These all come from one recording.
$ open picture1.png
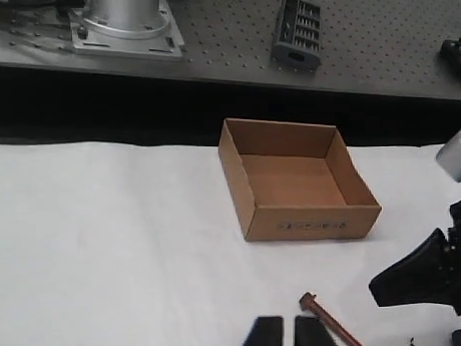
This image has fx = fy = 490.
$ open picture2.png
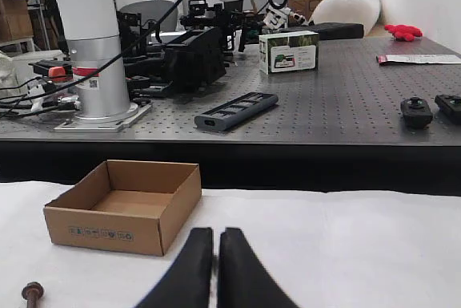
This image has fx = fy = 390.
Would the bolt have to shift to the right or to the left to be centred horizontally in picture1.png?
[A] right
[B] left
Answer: B
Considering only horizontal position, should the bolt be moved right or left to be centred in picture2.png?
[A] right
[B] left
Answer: A
